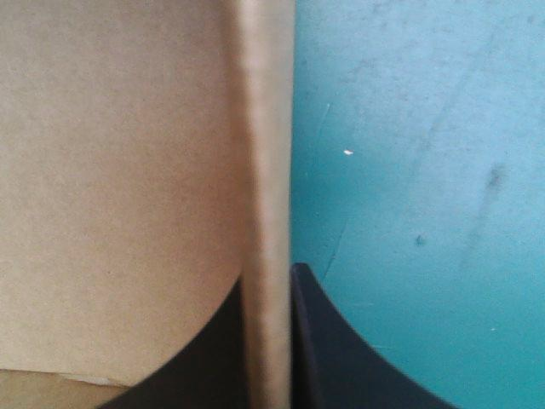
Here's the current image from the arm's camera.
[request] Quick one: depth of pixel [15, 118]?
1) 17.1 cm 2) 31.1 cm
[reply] 1)
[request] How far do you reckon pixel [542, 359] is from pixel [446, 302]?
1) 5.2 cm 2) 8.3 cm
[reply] 1)
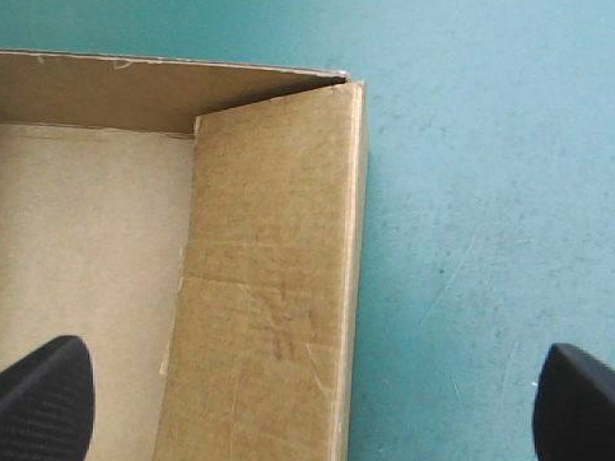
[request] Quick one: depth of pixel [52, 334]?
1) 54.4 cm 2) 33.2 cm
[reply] 2)
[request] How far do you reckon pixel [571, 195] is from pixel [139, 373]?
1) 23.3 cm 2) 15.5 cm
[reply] 1)
